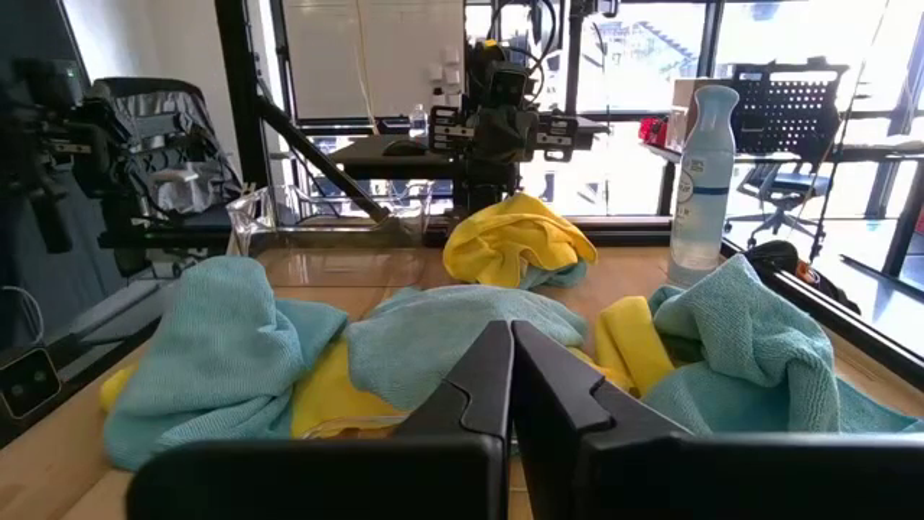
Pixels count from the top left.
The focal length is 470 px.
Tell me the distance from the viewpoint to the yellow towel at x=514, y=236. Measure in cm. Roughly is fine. Depth: 59 cm.
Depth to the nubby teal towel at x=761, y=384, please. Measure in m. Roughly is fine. Close to 0.30 m.
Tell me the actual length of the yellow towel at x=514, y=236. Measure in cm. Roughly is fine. I'd say 17 cm.
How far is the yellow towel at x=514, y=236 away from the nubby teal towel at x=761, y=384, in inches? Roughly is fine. About 13 in apart.
